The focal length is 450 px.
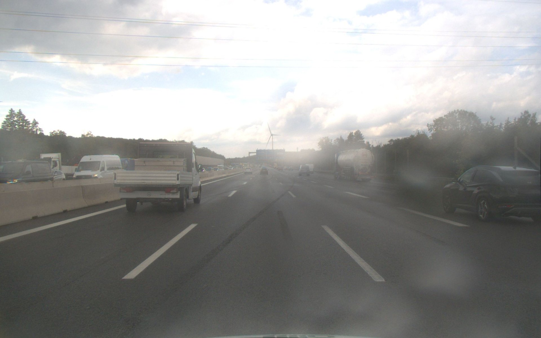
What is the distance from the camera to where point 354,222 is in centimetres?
1299

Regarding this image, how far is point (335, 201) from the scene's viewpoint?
20905 mm

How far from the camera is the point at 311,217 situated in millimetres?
14386

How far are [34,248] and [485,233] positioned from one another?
9.94 meters

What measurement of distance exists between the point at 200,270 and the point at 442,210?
1277 centimetres

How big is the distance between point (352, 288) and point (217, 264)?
2386mm

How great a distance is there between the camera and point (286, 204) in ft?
61.8

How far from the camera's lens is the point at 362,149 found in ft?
173

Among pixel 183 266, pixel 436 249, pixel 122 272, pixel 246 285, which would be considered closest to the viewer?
pixel 246 285

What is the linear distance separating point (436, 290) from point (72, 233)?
27.4 ft

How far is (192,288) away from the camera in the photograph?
19.3 feet

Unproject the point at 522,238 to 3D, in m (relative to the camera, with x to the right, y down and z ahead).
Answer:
(5.44, 1.52, 9.99)

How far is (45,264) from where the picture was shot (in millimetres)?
7204

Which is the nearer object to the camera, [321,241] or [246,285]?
[246,285]

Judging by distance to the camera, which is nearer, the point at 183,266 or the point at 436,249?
the point at 183,266

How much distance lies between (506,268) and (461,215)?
328 inches

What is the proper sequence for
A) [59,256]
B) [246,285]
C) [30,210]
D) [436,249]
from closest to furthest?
1. [246,285]
2. [59,256]
3. [436,249]
4. [30,210]

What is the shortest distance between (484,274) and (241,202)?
13.7 meters

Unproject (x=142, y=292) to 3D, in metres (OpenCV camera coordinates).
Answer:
(-1.63, 1.49, 5.61)

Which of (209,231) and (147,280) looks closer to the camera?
(147,280)

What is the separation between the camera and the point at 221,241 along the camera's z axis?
947 centimetres

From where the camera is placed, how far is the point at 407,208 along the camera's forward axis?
1795 cm

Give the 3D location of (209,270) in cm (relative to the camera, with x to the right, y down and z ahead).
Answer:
(-100, 150, 688)
